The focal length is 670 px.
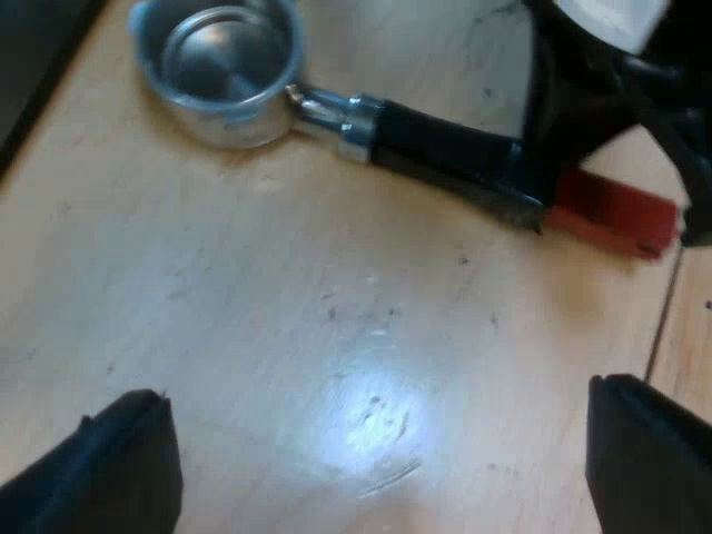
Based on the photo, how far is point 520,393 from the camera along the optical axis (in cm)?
25.5

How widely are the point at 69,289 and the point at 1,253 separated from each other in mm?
29

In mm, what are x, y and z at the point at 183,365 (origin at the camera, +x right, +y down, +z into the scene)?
(-66, 30, 245)

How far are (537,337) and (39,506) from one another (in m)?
0.21

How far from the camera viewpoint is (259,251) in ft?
0.85

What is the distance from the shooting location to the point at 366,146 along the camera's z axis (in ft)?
0.85

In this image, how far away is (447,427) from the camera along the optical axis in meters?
0.25

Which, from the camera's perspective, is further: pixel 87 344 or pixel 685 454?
pixel 87 344

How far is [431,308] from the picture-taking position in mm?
261

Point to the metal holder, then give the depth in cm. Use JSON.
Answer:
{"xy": [227, 68], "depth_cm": 26.0}

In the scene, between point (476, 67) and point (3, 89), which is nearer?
point (3, 89)

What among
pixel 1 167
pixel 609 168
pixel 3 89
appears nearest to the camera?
pixel 3 89

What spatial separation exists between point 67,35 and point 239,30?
67 mm

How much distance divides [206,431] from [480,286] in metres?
0.12

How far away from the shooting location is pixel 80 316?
0.25 m

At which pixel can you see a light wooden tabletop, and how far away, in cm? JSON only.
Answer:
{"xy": [278, 324], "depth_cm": 25.3}

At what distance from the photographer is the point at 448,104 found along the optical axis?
28.9cm

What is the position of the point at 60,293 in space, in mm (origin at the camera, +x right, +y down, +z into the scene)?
(-111, 3, 248)

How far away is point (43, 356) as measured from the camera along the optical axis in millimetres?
241
